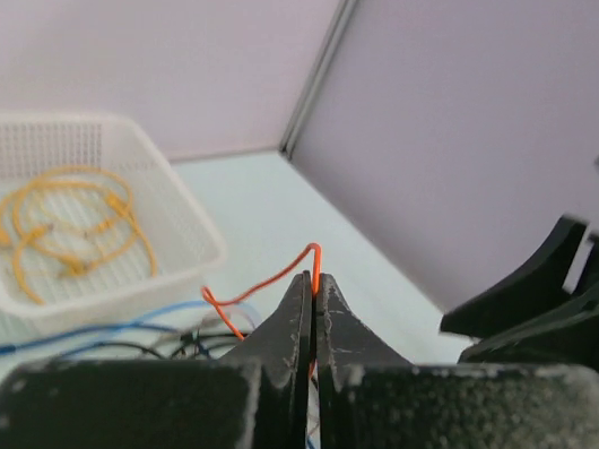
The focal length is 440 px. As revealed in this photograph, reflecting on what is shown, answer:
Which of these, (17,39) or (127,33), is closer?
(17,39)

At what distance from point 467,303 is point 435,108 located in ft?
2.011

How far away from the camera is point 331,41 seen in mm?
950

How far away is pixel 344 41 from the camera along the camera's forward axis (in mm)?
950

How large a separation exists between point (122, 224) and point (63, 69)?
0.233 metres

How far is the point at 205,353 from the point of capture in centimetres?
57.2

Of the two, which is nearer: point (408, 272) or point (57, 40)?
point (57, 40)

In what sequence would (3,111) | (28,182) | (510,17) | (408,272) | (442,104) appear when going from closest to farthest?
(3,111) < (28,182) < (510,17) < (442,104) < (408,272)

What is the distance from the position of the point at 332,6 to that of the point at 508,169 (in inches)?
18.92

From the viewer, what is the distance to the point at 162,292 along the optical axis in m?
0.569

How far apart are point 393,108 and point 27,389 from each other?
36.49 inches

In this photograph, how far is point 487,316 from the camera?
30.9cm

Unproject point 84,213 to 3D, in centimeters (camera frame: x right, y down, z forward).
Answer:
(-32.1, -1.7, 67.2)

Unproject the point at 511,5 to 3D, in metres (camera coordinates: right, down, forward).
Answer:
(0.350, -0.362, 0.713)

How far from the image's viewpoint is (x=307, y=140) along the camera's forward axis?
1.078 metres

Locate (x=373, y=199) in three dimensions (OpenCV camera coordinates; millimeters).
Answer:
(166, -55, 979)

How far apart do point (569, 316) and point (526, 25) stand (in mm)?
634

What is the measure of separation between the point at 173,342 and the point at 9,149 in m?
0.364

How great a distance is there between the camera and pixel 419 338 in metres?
0.753

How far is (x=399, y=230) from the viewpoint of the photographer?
37.36 inches

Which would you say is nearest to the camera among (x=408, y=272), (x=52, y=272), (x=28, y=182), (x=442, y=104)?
(x=52, y=272)

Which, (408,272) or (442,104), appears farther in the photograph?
(408,272)

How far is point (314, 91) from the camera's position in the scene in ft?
3.342
